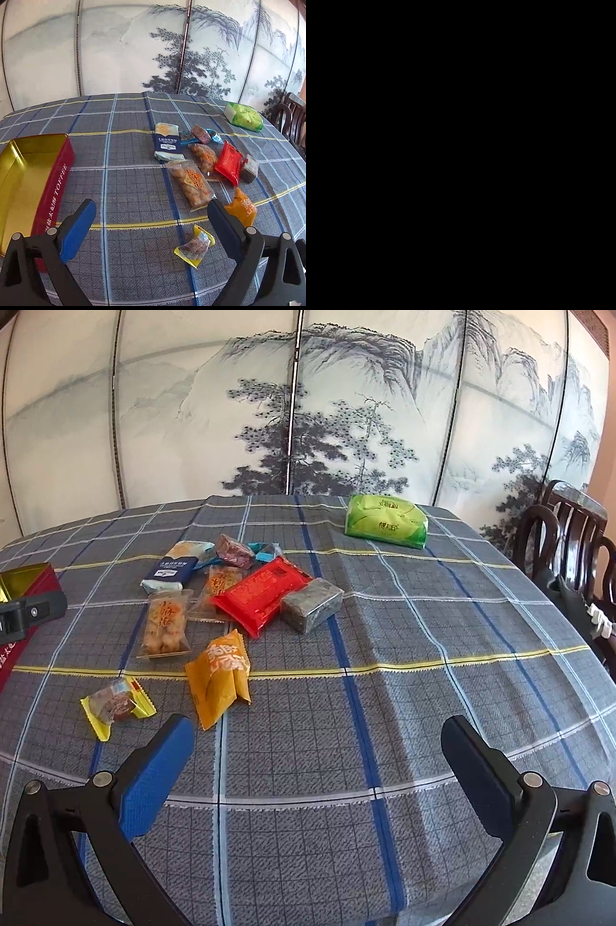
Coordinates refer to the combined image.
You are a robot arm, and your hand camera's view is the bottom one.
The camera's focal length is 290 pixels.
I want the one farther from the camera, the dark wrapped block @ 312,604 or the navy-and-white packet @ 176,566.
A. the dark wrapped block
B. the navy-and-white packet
B.
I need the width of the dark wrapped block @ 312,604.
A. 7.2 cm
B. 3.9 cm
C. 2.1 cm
B.
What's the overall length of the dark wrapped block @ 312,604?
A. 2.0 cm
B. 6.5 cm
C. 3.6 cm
B.
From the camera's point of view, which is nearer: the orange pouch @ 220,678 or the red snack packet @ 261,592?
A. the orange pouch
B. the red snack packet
A.
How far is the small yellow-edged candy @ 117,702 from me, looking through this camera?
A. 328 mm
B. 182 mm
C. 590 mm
B.
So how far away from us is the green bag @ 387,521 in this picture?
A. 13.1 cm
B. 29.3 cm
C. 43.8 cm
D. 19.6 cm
C.
